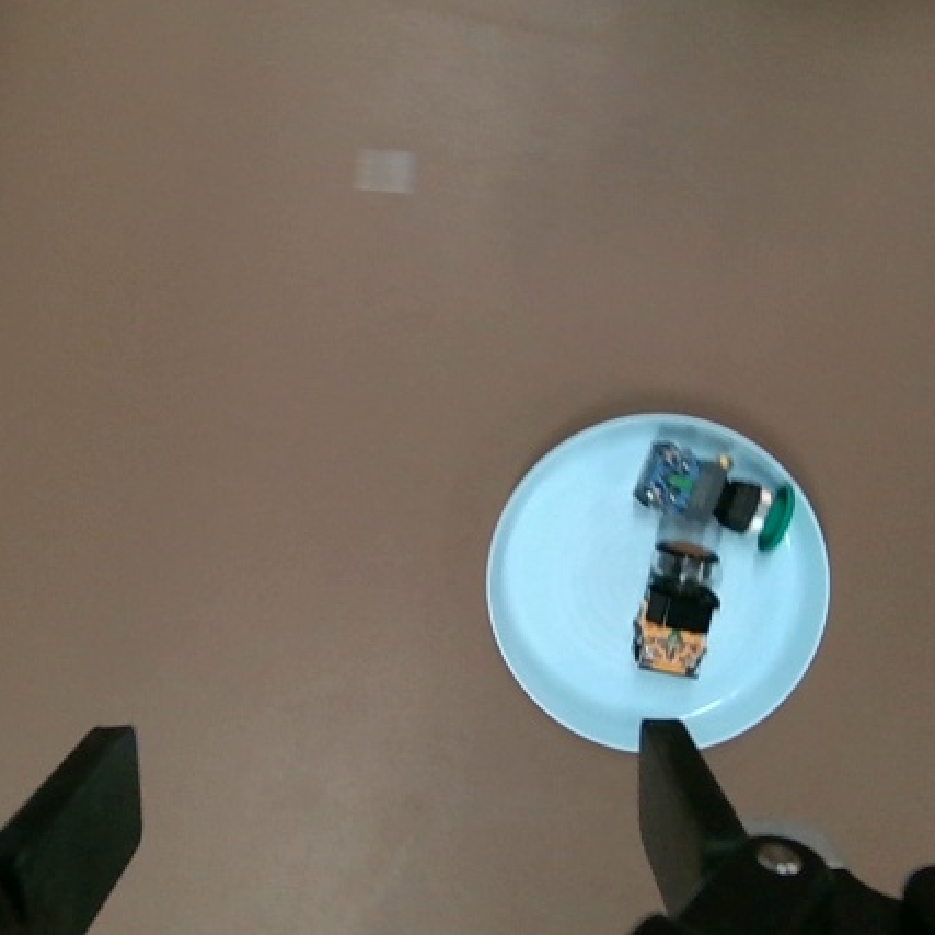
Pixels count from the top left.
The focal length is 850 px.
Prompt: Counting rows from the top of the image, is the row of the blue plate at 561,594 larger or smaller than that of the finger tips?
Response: smaller

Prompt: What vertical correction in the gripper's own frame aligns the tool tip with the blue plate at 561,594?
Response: 6 cm down

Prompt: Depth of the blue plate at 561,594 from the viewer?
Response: 47 cm

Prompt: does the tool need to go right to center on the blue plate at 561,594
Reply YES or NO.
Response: YES

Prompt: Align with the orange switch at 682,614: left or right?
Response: right

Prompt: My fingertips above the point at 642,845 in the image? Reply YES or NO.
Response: YES

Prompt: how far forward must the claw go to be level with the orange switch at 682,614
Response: 27 cm

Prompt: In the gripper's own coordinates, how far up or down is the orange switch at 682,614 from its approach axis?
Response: 6 cm down

